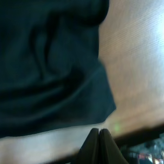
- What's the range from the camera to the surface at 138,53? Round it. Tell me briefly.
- 20 centimeters.
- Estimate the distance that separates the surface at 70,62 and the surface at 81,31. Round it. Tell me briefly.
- Around 5 centimeters, point to point.
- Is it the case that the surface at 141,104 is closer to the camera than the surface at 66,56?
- no
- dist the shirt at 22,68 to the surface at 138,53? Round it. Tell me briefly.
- ~17 centimeters
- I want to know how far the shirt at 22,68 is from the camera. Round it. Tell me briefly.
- 23 centimeters or so.
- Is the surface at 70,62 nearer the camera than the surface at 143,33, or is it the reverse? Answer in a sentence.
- The surface at 143,33 is in front.
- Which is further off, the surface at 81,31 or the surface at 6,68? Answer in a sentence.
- The surface at 6,68 is further away.
